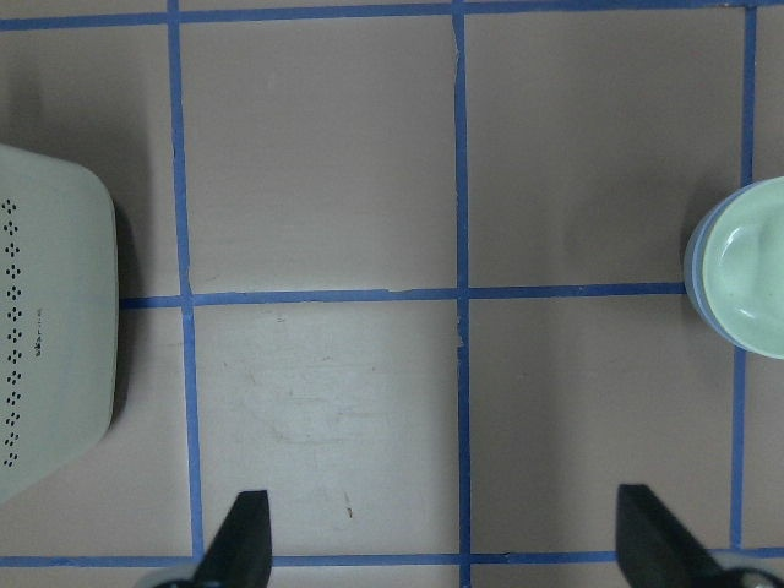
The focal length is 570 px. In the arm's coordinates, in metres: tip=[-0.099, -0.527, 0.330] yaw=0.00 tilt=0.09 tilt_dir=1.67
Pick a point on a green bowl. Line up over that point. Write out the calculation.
Green bowl: at (751, 263)
Going straight down, the gripper lands at: (416, 352)
Gap right in the picture ~ 0.280 m
Gap up in the picture ~ 0.071 m
Picture right, in the arm's axes = (cos(yaw), sin(yaw)) = (cos(0.00), sin(0.00)) = (1.000, 0.000)
Picture up, in the arm's axes = (-sin(yaw), cos(yaw)) = (0.000, 1.000)
Move = gap right * picture right + gap up * picture up = 0.280 * (1.000, 0.000) + 0.071 * (0.000, 1.000) = (0.280, 0.071) m
Goal = tip + move = (-0.099, -0.527) + (0.280, 0.071) = (0.181, -0.456) m
Distance to move = sqrt(0.280**2 + 0.071**2) = 0.289 m
Lined up before moving (within 0.02 m)? 0.289 >= 0.02, so no
